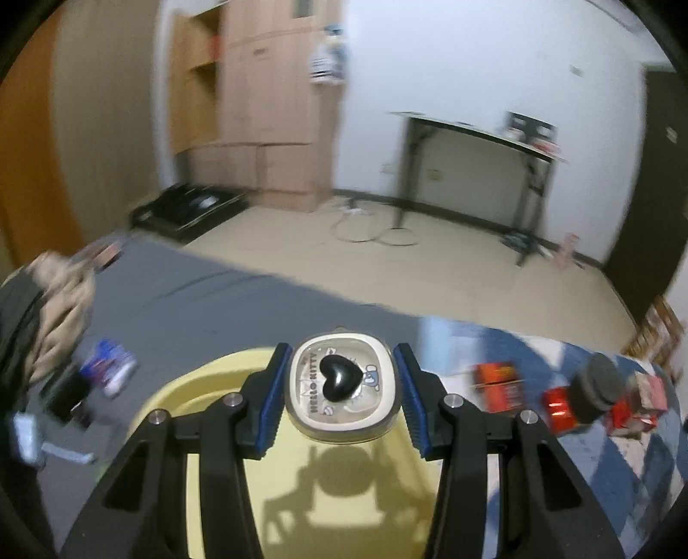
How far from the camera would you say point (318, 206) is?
Maybe 174 centimetres.
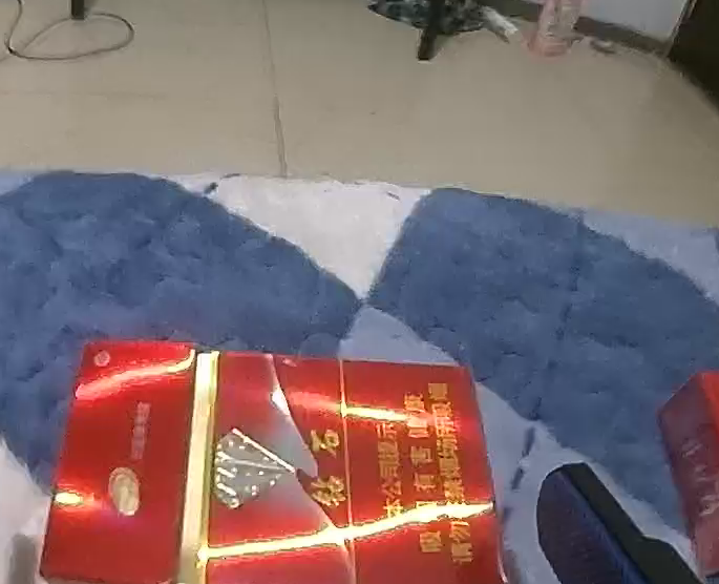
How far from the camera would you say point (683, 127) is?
Maybe 161 centimetres.
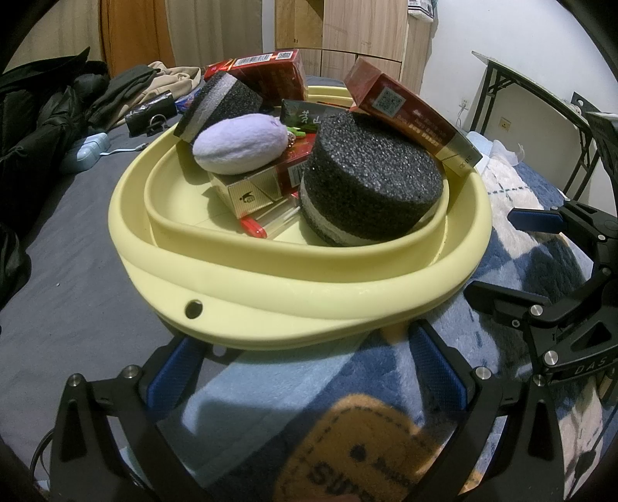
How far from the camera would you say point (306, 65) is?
Maybe 152 centimetres.
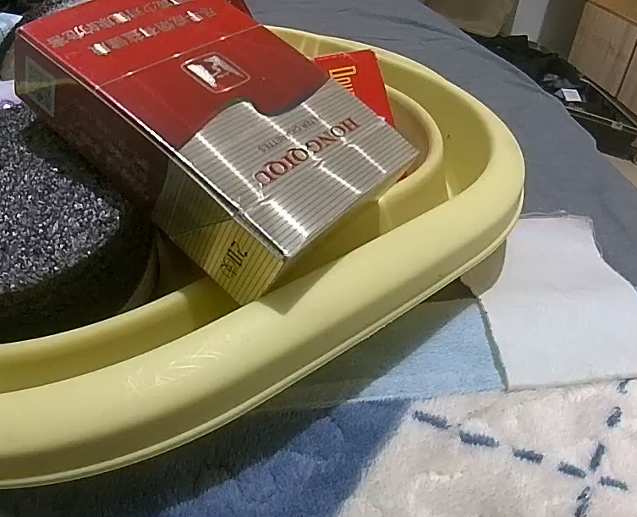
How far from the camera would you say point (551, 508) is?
Maybe 12 centimetres.
